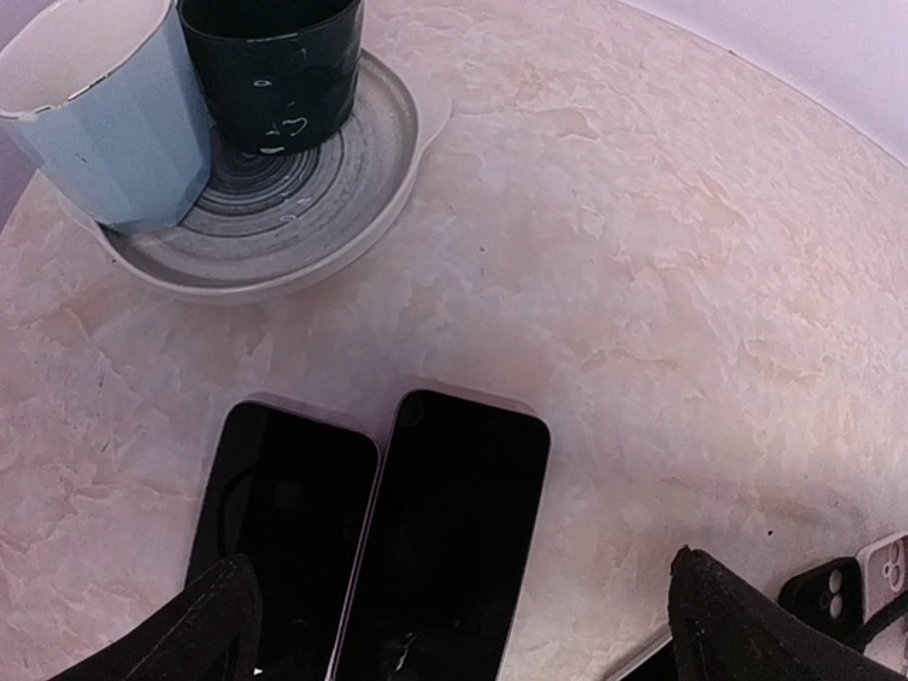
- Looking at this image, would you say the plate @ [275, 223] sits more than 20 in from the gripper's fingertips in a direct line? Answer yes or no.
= no
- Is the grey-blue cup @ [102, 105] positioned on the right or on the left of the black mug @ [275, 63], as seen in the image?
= left
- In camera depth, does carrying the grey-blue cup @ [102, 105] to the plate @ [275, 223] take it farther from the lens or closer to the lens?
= farther
